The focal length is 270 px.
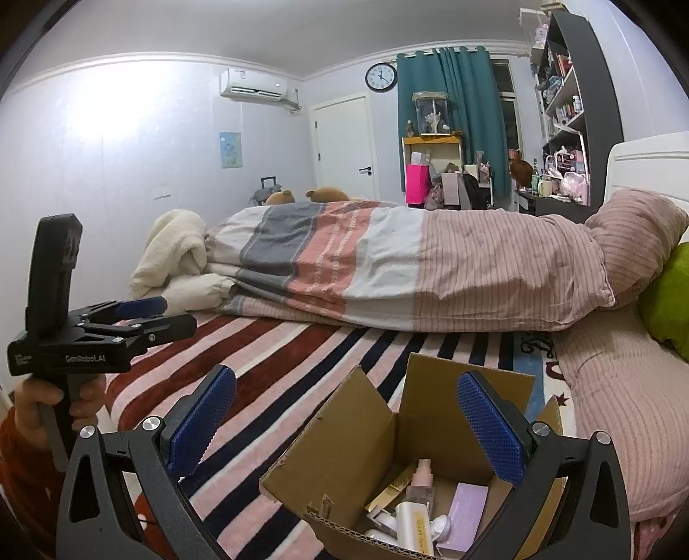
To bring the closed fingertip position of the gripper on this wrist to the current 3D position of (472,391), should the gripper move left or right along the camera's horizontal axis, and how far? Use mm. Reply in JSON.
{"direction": "right", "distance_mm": 52}

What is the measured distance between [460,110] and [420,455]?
118.87 inches

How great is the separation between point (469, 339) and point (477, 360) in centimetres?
8.1

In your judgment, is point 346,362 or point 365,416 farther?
point 346,362

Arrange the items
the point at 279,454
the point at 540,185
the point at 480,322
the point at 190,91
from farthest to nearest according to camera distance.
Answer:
the point at 190,91 > the point at 540,185 > the point at 480,322 > the point at 279,454

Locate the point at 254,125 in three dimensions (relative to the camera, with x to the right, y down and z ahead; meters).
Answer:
(-1.014, -1.919, 2.472)

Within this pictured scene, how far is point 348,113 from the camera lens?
285.2 cm

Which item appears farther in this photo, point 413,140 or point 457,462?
point 413,140

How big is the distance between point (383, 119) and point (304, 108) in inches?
46.69

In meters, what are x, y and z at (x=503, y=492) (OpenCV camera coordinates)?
(0.153, 0.190, 0.164)

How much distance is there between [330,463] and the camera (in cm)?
18.5

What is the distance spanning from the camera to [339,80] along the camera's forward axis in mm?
2664

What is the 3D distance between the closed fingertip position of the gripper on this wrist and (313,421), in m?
0.09

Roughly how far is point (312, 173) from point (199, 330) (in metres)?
3.28

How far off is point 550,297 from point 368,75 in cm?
341.4

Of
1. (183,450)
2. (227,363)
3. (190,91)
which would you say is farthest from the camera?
(190,91)

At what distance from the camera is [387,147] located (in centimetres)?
282.2

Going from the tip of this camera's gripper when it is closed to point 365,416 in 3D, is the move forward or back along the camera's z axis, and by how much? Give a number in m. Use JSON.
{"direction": "forward", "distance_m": 0.102}

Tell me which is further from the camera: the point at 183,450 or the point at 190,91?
the point at 190,91

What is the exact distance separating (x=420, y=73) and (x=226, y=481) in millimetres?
3467

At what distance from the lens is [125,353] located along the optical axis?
112mm

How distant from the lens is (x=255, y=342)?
60.3 cm

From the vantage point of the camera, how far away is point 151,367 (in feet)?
1.65

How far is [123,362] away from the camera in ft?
0.36

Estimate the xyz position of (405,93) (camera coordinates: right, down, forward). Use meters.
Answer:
(0.695, -2.259, 2.311)

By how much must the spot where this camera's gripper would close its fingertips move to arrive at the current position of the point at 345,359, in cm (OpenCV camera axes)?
(0.3, 9.9, 40.2)

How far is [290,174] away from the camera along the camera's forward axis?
121.75 inches
